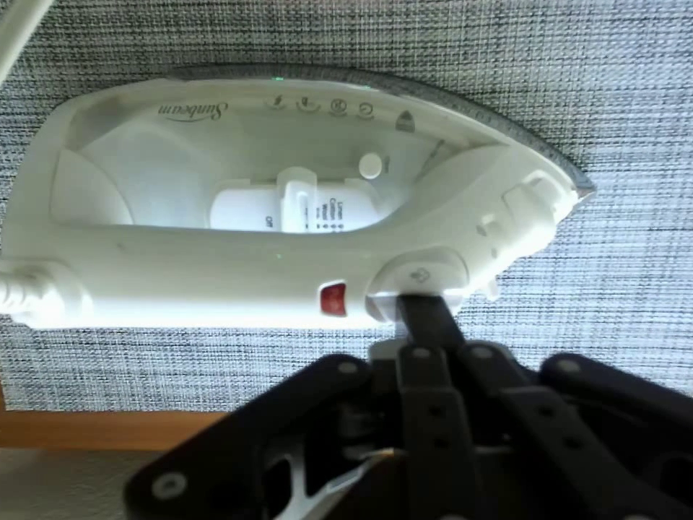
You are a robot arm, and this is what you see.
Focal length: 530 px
Measure the straight-line distance from the rounded button located at column 419, row 276 to the nose located at column 559, row 198. Answer in millimeters. Just the number. 66
Measure the straight-line distance from the spot at pixel column 212, row 116 to the spot at pixel column 374, row 278. Answer in millimeters. Just the number. 108
Measure the straight-line distance from the spot at pixel column 297, row 356 to the spot at pixel column 14, row 406. Answer in millimeters. Just the number. 196
Measure the straight-line distance from the spot at pixel column 177, row 381 to the spot at pixel column 403, row 115. Answer in millimeters. Just the number. 228
Give me the range from the camera to the spot at pixel column 15, row 282. Answer in millimeters. Just the number. 155
What's the difference between how far the nose located at column 559, row 198 is and how far the rounded button located at column 419, row 276 is from the camera? Answer in millimeters. Just the number. 28
